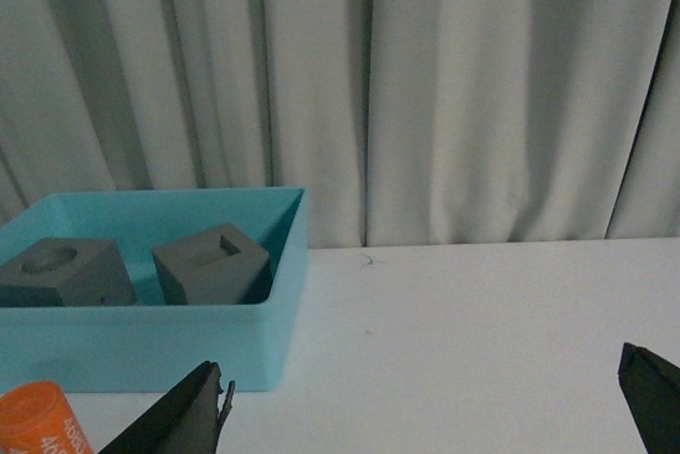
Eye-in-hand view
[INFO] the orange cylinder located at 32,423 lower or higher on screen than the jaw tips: lower
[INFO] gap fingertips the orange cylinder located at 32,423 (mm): 331
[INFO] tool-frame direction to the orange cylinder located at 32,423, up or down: down
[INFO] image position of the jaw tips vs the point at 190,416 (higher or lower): higher
